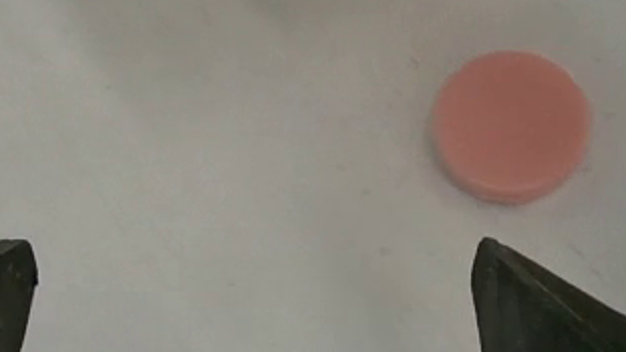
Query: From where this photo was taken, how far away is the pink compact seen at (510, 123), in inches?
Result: 11.2 inches.
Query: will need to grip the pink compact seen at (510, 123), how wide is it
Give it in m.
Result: 0.056 meters.
